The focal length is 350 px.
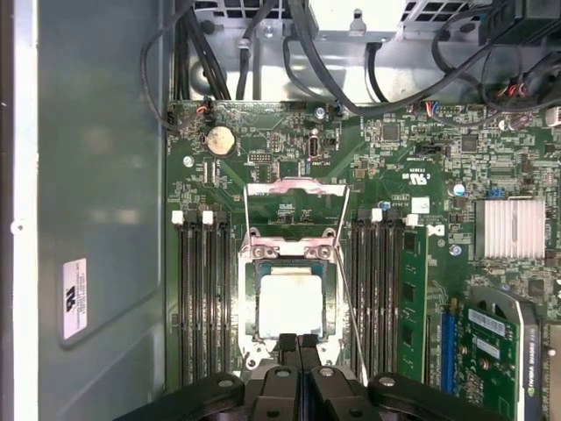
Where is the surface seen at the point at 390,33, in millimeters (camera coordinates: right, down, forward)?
(56, -91, 173)

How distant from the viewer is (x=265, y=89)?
0.868ft

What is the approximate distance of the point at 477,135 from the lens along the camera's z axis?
252 mm

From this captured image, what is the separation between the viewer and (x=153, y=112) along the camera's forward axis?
0.708 feet

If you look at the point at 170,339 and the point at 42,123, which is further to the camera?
the point at 170,339

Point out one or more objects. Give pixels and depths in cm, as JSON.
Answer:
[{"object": "finned heatsink", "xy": [513, 228], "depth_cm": 24.3}, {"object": "expansion card", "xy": [496, 352], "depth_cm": 19.7}, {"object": "cpu cover", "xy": [287, 252], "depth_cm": 24.5}]

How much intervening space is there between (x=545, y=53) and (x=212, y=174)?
0.248 m

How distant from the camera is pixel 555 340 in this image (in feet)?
0.818

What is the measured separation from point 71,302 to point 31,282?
4.0cm

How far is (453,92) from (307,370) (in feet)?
0.784

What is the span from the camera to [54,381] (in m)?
0.126

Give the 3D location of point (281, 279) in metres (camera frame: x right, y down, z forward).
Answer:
(0.002, 0.045, 0.243)

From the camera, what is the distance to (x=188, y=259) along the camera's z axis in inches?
9.83

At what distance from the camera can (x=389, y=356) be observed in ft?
0.821

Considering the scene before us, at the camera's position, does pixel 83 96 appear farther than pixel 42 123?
Yes

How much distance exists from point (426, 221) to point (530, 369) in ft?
0.352

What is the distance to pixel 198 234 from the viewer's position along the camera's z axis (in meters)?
0.246

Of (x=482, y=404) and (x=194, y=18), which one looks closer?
(x=482, y=404)
